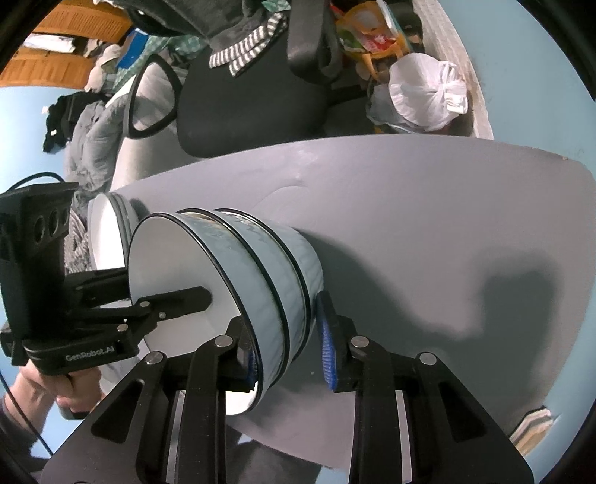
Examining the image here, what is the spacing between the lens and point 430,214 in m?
0.12

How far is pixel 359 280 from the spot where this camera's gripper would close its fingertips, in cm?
5.4

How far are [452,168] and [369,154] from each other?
57 mm

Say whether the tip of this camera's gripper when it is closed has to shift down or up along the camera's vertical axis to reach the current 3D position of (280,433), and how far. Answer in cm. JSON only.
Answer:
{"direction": "down", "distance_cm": 20.1}

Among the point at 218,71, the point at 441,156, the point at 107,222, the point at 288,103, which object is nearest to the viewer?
the point at 441,156

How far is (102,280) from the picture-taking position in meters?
0.14

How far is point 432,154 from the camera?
11.8 centimetres

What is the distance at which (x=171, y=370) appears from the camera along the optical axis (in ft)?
0.20

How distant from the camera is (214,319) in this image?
14.8cm

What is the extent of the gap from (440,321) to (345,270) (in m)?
0.08

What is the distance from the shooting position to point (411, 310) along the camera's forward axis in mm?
136

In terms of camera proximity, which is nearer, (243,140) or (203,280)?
(203,280)

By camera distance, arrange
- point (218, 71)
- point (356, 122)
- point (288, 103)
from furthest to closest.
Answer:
point (356, 122), point (218, 71), point (288, 103)

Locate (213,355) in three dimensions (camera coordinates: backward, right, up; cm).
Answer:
(-6.5, -2.4, -3.7)

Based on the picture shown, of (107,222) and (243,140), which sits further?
(243,140)

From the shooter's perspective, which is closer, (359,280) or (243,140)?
(359,280)

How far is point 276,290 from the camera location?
0.09 metres

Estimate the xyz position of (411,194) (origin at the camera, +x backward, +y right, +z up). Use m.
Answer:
(-0.129, 0.078, 0.030)

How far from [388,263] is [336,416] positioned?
0.16 meters

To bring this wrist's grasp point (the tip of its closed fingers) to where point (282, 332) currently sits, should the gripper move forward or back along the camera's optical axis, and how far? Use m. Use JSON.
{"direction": "back", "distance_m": 0.039}

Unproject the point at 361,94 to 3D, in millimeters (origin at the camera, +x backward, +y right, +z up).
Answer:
(-608, 236, 481)

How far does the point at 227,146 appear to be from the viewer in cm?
48.3

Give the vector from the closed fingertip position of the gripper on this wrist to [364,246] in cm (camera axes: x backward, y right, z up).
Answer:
(-1.9, 5.0, 3.4)

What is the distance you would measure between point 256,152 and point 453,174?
15.0 cm

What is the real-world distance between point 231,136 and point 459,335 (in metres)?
0.52

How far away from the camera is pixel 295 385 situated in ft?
0.63

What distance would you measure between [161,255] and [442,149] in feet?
0.61
